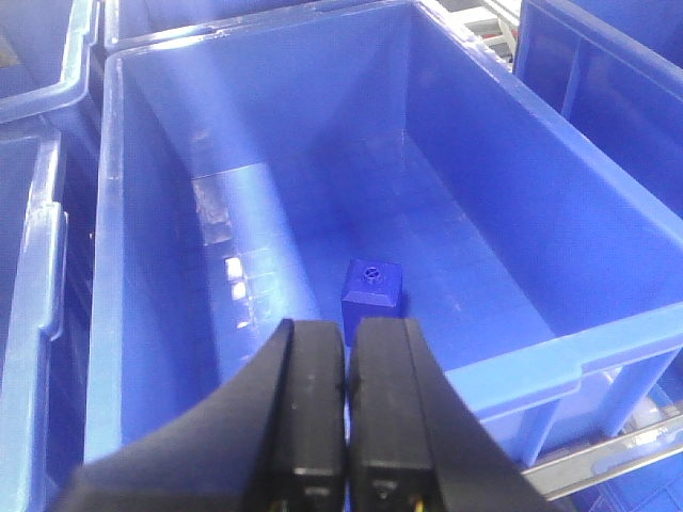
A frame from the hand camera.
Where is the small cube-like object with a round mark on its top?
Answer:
Inside the blue bin
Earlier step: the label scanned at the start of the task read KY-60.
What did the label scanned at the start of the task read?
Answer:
KY-60
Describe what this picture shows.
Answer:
A dark two-fingered gripper hangs over a blue bin that holds one small blue block, with parts of other blue bins around it.
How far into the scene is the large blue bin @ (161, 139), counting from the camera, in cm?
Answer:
Roughly 59.3 cm.
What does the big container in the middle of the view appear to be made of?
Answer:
Smooth plastic
